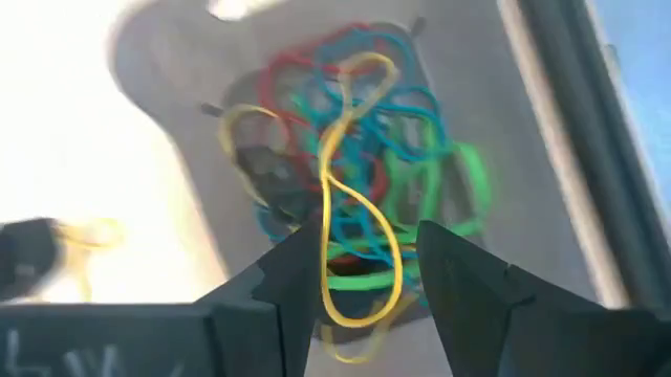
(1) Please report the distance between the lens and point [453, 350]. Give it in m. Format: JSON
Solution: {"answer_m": 0.084}
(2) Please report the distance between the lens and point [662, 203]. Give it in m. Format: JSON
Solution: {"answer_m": 0.183}
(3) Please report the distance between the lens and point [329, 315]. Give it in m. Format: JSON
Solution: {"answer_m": 0.204}
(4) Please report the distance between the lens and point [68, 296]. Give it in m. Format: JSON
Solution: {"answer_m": 0.220}
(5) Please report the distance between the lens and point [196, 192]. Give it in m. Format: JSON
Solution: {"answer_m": 0.211}
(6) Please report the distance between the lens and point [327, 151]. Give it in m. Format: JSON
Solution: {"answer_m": 0.193}
